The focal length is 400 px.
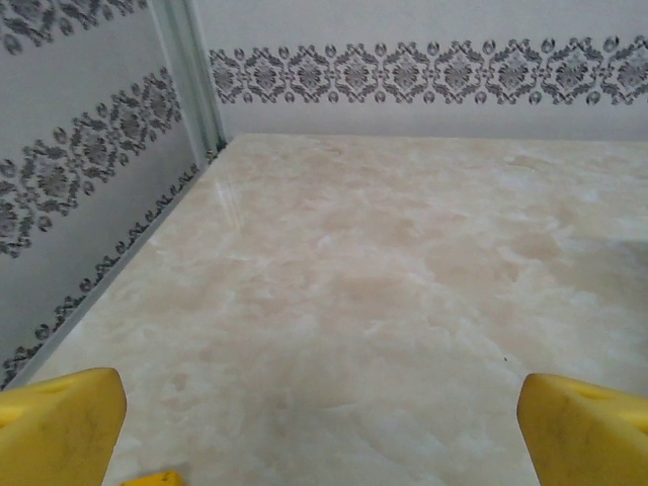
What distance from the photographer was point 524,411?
9.2 centimetres

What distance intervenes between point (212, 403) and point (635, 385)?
255 mm

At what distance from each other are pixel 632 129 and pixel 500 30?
0.19m

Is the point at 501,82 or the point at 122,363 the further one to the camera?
the point at 501,82

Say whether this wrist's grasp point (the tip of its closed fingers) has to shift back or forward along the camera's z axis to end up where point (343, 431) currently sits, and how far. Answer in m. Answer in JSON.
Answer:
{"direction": "forward", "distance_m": 0.135}

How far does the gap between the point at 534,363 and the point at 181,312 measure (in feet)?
0.83

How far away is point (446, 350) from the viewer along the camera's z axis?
0.864 ft

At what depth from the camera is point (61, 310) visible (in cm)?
37.3

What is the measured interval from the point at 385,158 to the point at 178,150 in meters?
0.27

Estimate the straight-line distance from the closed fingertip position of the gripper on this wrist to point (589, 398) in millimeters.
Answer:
55

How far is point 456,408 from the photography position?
0.764 ft

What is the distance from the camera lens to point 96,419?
85mm

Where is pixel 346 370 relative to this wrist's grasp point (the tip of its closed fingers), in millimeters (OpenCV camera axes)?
(18, 46, 166)

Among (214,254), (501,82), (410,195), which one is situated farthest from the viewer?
(501,82)

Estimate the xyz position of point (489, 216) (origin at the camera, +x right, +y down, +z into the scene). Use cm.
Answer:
(15.9, -2.8, 36.7)

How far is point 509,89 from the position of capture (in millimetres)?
458

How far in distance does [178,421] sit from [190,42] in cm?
44.7

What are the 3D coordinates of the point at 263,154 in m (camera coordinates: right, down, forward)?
(-0.067, -0.116, 0.502)

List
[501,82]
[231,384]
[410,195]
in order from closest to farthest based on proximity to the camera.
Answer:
[231,384] → [410,195] → [501,82]

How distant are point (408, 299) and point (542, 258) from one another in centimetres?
11.8

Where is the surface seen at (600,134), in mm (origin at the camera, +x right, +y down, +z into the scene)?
(332, -131, 461)

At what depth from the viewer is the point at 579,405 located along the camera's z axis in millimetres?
74

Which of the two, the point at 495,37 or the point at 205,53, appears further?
the point at 205,53

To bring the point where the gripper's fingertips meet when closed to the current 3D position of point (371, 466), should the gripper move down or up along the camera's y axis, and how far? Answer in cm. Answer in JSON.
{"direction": "down", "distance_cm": 8.4}

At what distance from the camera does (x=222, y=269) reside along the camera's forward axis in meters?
0.34

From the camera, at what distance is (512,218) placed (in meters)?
0.36

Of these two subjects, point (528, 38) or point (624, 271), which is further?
point (528, 38)
